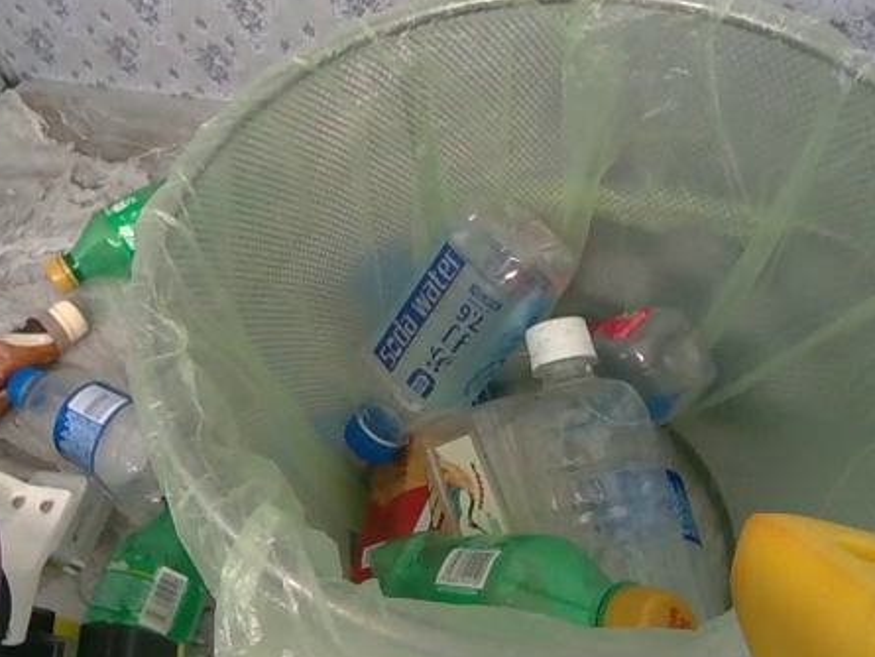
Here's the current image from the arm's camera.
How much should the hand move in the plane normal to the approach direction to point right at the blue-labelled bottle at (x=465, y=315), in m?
right by 0.055; down by 0.105
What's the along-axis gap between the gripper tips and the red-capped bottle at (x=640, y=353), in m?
0.254
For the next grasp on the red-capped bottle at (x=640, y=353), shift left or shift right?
right
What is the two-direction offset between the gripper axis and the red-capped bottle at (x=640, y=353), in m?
right by 0.144; down by 0.127
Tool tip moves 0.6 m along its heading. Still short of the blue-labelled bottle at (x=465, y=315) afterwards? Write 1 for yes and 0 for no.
0
